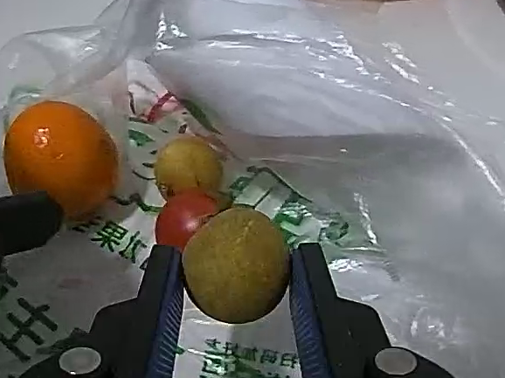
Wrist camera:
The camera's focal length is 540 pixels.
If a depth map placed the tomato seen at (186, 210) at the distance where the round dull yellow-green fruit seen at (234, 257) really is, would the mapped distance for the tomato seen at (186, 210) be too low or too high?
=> too low
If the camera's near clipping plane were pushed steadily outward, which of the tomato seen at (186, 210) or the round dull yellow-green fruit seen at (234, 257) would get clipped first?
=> the round dull yellow-green fruit
